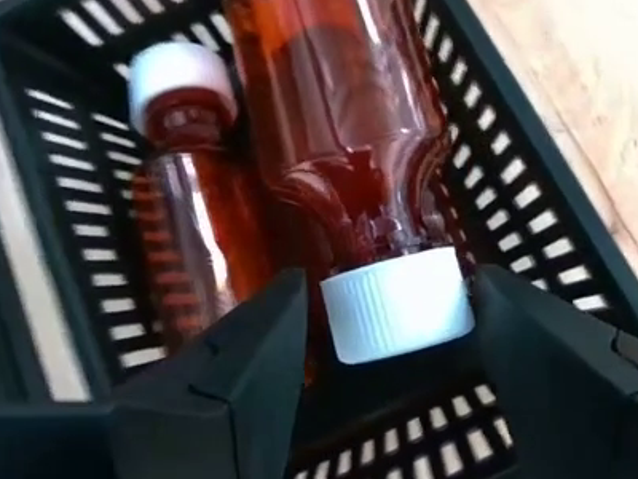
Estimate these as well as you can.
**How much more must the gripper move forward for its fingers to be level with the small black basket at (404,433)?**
0.8 inches

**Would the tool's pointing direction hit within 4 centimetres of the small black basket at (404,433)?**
no

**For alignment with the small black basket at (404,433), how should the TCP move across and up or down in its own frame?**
right: 0.2 inches and down: 2.2 inches

